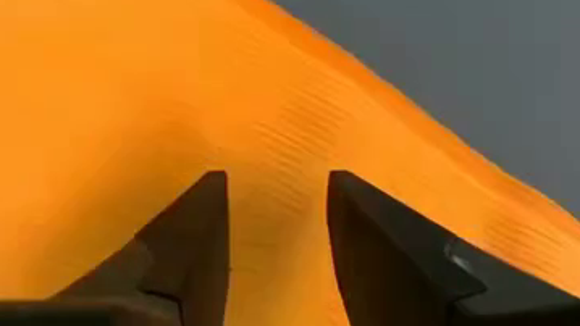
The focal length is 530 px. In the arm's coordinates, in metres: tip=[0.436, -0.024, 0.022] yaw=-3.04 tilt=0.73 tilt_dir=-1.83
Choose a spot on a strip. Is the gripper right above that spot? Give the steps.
Strip: at (272, 134)
Going straight down, the gripper lands at: (251, 208)
Gap right in the image ≈ 0.006 m
Gap up in the image ≈ 0.018 m
Image right, in the arm's axes = (cos(yaw), sin(yaw)) = (cos(-3.04), sin(-3.04)) = (-0.995, -0.101)
Image up, in the arm's axes = (-sin(yaw), cos(yaw)) = (0.101, -0.995)
Move = gap right · image right + gap up · image up = 0.006 · (-0.995, -0.101) + 0.018 · (0.101, -0.995) = (-0.004, -0.019) m
Goal = tip + move = (0.436, -0.024) + (-0.004, -0.019) = (0.432, -0.043) m
Distance to move = √((-0.004)² + (-0.019)²) = 0.019 m
Lined up (within 0.02 m)? 0.019 < 0.02, so yes
